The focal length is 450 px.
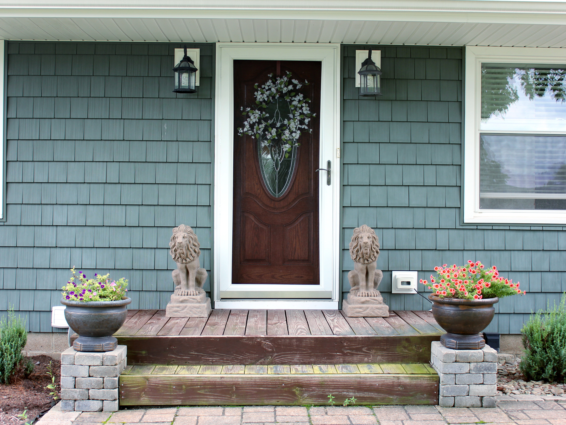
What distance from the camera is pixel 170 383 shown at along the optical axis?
253 centimetres

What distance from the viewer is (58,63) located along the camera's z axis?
3.47 meters

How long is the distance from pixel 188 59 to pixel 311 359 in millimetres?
2277

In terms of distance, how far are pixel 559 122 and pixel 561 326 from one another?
163 cm

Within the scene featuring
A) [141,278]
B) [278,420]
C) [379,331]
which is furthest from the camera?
[141,278]

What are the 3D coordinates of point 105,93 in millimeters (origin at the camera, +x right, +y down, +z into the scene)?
(-1371, -915, 3467)

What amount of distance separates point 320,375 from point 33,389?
6.04 ft

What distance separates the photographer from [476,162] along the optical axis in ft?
11.6

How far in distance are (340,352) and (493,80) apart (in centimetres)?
248

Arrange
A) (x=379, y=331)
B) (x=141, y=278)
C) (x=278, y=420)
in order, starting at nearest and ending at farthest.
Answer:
1. (x=278, y=420)
2. (x=379, y=331)
3. (x=141, y=278)

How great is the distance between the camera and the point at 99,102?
11.4 ft

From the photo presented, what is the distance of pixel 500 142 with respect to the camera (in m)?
3.59

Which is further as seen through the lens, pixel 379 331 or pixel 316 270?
pixel 316 270

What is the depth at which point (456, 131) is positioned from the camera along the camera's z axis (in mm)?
3533

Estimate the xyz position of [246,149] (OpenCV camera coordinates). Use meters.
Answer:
(-0.29, -0.50, 3.59)

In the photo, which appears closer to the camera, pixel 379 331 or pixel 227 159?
pixel 379 331

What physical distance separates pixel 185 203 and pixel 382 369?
6.12 ft

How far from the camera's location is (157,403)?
2535mm

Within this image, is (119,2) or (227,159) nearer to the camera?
(119,2)

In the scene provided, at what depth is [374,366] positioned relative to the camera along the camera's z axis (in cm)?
268

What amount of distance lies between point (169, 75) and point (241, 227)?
131 centimetres

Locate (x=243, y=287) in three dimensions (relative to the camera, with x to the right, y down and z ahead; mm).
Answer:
(-312, 594, 3560)

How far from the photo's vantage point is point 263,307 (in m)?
3.52
